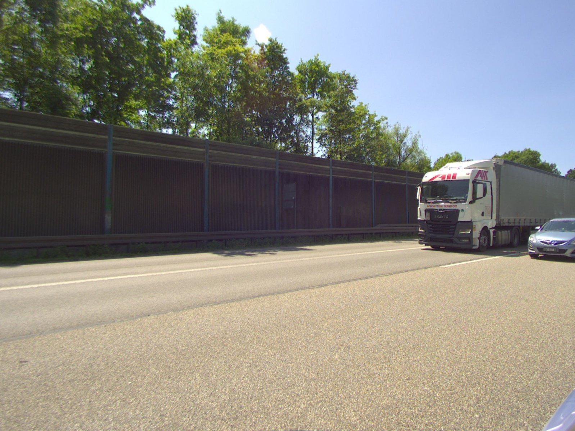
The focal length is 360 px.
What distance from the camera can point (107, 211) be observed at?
45.5ft

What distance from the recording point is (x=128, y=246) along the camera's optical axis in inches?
522

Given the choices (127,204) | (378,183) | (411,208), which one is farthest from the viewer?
(411,208)

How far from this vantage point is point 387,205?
80.1ft

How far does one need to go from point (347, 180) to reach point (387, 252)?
862cm

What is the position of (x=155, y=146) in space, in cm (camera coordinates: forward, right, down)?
(1501, -549, -275)

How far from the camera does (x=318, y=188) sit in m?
20.5

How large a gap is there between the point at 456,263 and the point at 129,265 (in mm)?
9755

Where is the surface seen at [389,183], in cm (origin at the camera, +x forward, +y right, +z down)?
(2472, 716, -216)

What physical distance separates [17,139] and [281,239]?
11.1 meters

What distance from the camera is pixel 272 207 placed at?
60.6 feet

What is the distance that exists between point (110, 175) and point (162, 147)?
2.35 meters

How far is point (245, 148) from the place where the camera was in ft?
58.0

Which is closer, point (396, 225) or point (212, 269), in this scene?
point (212, 269)

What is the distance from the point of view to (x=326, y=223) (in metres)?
20.8

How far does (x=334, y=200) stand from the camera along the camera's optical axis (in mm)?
21336

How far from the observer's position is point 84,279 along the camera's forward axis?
26.8 ft

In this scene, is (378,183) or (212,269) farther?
(378,183)

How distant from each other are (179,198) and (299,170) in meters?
7.03

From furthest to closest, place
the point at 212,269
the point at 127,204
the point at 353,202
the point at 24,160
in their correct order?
the point at 353,202
the point at 127,204
the point at 24,160
the point at 212,269

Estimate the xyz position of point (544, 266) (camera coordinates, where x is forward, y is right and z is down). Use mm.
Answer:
(10163, 7510, 1436)

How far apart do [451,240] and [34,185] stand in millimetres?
15888
